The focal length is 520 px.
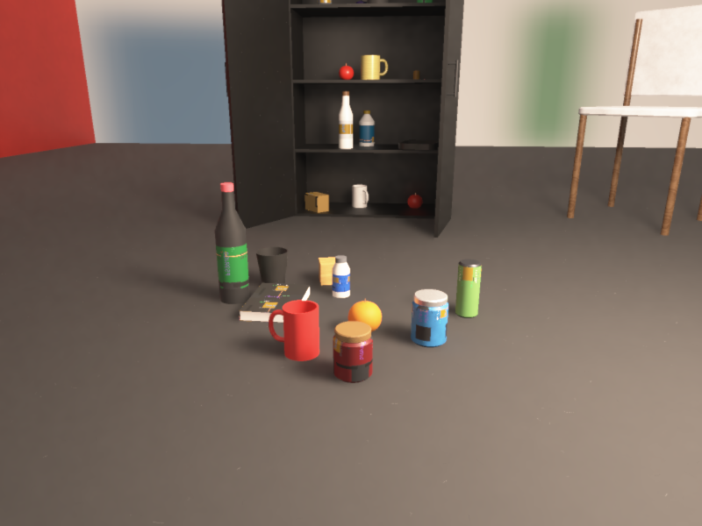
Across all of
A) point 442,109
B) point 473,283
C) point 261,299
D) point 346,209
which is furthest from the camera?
point 346,209

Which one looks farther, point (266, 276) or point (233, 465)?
point (266, 276)

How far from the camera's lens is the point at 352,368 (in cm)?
95.3

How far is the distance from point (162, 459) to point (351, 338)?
35.9 centimetres

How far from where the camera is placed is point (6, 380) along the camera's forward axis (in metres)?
0.975

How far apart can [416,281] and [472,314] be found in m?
0.278

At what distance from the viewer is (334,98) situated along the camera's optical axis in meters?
2.392

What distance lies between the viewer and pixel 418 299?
108.4cm

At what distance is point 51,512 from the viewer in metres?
0.668

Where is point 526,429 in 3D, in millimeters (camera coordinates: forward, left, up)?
(835, -279, -265)

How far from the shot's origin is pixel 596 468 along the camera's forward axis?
747mm

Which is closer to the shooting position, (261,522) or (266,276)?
(261,522)

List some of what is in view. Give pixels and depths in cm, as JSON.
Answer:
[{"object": "mug", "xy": [298, 330], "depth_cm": 102.7}, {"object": "jar", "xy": [353, 351], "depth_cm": 94.2}, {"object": "can", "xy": [468, 288], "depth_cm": 122.2}]

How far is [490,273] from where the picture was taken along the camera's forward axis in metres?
1.559

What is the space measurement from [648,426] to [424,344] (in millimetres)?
424

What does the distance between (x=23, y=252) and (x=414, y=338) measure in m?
1.413

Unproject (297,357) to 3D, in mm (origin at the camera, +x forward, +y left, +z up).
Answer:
(1046, 106, -188)

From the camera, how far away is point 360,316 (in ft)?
3.723
